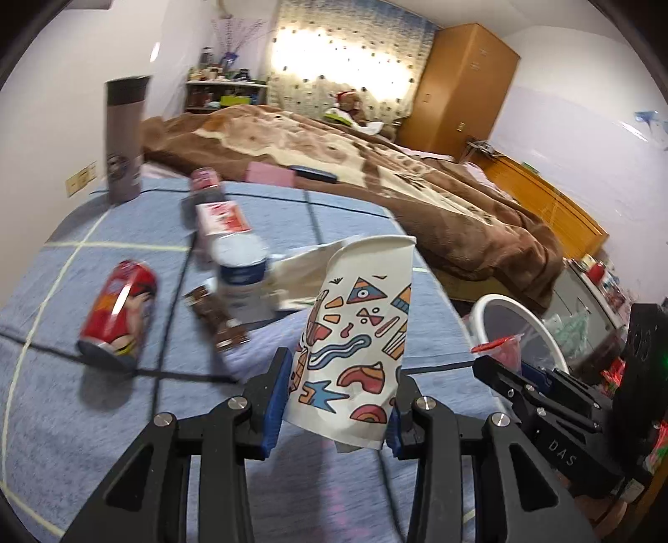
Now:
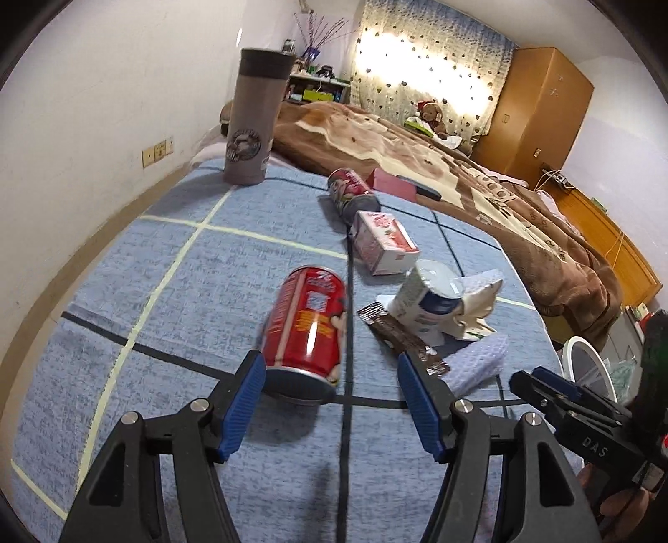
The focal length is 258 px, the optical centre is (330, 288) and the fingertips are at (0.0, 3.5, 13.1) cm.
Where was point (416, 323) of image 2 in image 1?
[225, 298]
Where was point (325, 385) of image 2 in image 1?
[111, 355]
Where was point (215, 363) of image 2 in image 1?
[70, 348]
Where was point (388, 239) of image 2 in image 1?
[219, 225]
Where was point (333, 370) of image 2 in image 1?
[116, 340]
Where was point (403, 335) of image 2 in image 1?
[214, 311]
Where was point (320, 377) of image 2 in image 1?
[103, 347]
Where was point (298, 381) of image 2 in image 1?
[96, 352]
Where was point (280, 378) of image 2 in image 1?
[86, 350]
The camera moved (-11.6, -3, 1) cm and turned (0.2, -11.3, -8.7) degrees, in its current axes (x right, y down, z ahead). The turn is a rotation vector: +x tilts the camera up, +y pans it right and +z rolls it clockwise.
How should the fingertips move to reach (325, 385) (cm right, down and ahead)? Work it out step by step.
Match in image 1: (111, 355)
Lens distortion: too large to triangulate
Estimated depth ≈ 13.1 cm
Right of the camera ≈ -0.3 cm
Down from the camera ≈ 5.2 cm
From the fingertips = (right, down, depth) - fingertips = (-0.3, 5.2, 13.1) - (0.0, 3.5, 13.1) = (-0.3, 1.7, 0.0) cm
Would closing now pinch that exact spot? maybe
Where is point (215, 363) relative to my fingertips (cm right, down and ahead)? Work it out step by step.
Match in image 1: (70, 348)
Lens distortion: too large to triangulate
Estimated depth ≈ 15.8 cm
Right of the camera ≈ -7.8 cm
Down from the camera ≈ 5.1 cm
From the fingertips = (right, down, depth) - fingertips = (-7.8, 5.1, 15.8) - (0.0, 3.5, 13.1) = (-7.8, 1.6, 2.7) cm
Would closing now pinch that exact spot? no
